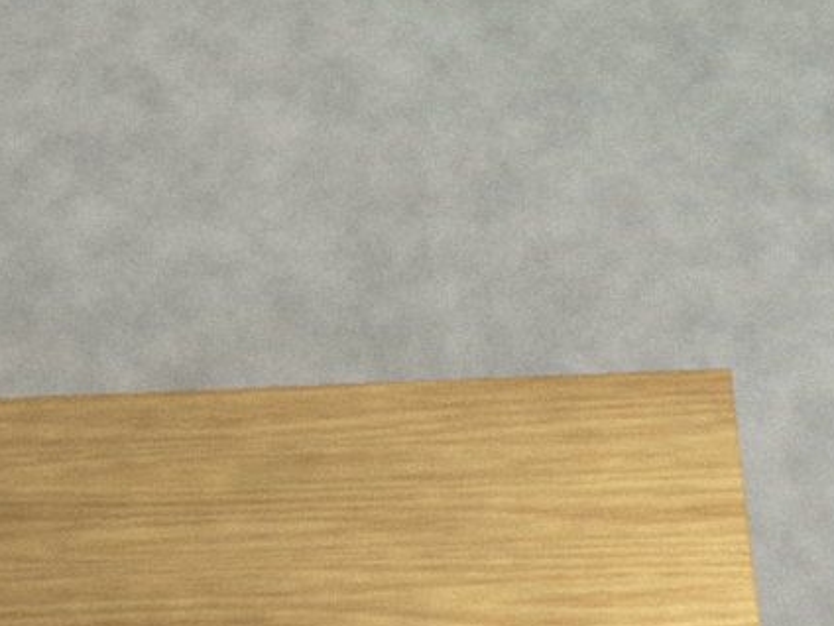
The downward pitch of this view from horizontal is 60 deg.
